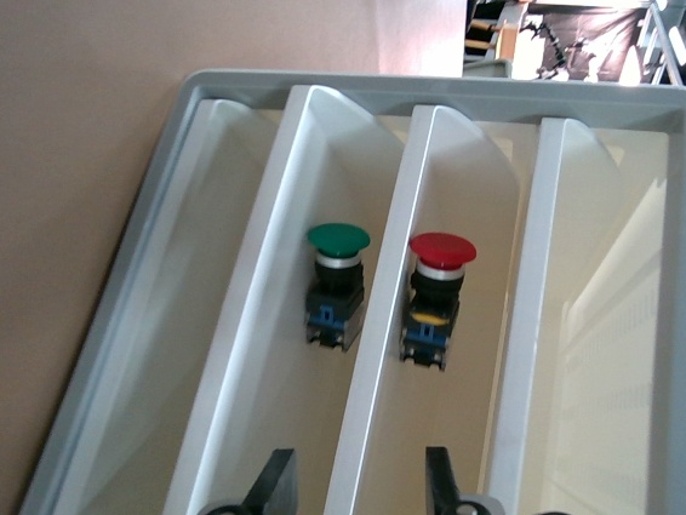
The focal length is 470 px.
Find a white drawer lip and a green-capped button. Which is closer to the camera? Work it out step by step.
White drawer lip: at (348, 469), depth: about 20.4 cm
Green-capped button: at (337, 242), depth: about 28.2 cm
Compare the depths: 20.4 < 28.2
Closer to the camera: white drawer lip
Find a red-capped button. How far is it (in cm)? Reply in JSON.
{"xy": [438, 261], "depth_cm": 25.7}
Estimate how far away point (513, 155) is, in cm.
26.8
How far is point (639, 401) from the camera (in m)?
0.220
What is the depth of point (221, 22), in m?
0.311
